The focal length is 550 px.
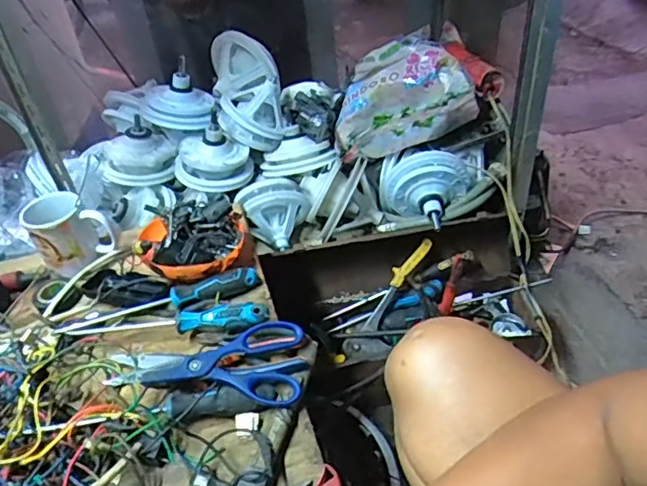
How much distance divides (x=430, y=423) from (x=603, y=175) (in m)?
1.236

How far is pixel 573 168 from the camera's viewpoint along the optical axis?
1492 millimetres

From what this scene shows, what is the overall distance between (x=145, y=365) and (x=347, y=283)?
0.485m

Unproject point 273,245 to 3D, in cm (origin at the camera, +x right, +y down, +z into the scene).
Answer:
(-9.2, 0.4, 101.1)

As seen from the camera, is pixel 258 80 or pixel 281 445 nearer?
pixel 281 445

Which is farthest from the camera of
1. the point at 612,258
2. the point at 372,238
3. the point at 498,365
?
the point at 612,258

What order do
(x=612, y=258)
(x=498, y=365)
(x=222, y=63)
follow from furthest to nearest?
(x=612, y=258) > (x=222, y=63) > (x=498, y=365)

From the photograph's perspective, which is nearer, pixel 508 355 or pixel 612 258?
pixel 508 355

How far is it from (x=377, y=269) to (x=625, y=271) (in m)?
0.572

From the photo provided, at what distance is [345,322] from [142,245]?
427 mm

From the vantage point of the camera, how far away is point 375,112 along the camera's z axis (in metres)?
0.948

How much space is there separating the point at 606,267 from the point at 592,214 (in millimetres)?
186

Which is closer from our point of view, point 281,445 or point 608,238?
point 281,445

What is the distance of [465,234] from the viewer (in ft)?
3.132

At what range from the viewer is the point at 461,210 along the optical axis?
3.088 ft

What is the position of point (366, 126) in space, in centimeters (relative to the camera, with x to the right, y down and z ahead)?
(7.5, -20.4, 96.0)

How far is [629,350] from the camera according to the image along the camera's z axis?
1004mm

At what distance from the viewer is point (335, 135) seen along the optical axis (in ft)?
3.257

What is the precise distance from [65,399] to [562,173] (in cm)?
131.3

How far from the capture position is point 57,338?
683 mm

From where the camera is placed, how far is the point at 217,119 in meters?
1.021

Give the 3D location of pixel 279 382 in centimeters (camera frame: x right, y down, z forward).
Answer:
(-4.8, 15.3, 60.1)

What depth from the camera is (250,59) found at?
1054 millimetres
